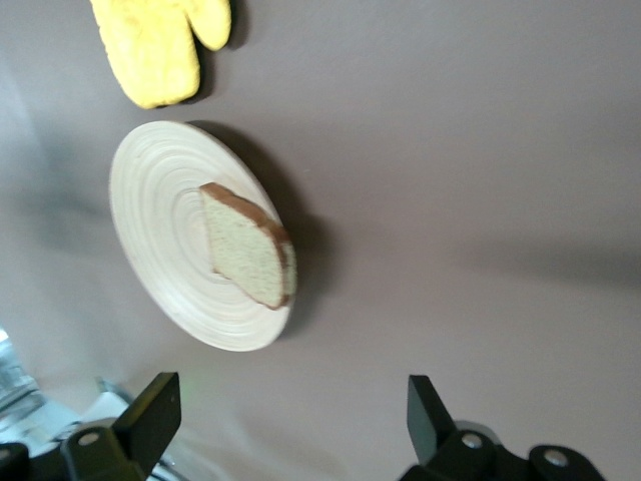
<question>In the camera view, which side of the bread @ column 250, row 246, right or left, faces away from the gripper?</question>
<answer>left</answer>
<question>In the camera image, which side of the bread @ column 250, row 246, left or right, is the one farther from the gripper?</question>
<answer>left</answer>
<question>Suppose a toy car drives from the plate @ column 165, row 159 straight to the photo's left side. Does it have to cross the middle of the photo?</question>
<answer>no</answer>
